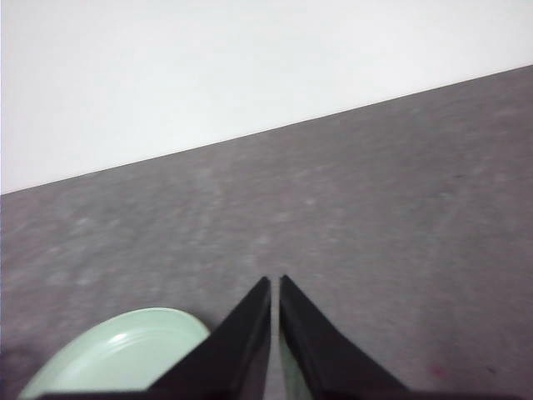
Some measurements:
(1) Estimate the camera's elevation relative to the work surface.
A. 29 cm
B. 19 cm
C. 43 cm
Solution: A. 29 cm
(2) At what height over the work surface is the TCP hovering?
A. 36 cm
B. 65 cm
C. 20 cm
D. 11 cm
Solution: C. 20 cm
